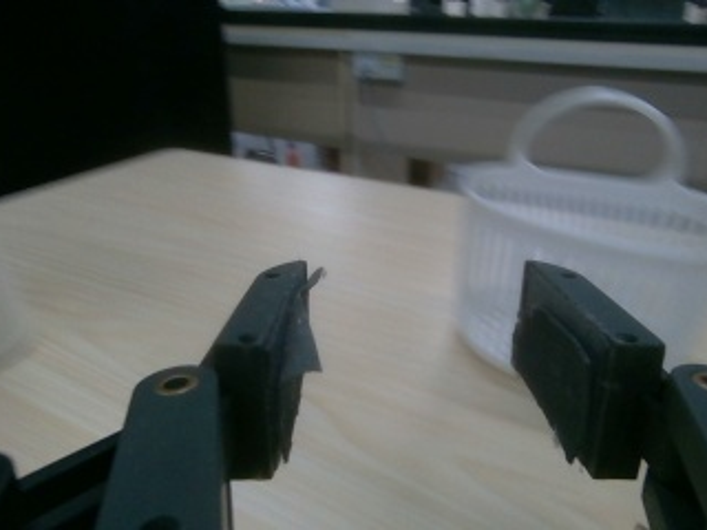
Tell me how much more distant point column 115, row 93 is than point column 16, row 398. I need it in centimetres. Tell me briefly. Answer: It's 103 cm deeper.
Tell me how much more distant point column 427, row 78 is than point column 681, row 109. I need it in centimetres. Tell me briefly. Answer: It's 28 cm deeper.
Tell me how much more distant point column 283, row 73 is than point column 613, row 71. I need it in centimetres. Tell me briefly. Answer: It's 48 cm deeper.
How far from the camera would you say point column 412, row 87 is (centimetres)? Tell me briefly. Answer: That's 160 cm.
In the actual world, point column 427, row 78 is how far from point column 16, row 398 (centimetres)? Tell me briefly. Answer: 154 cm
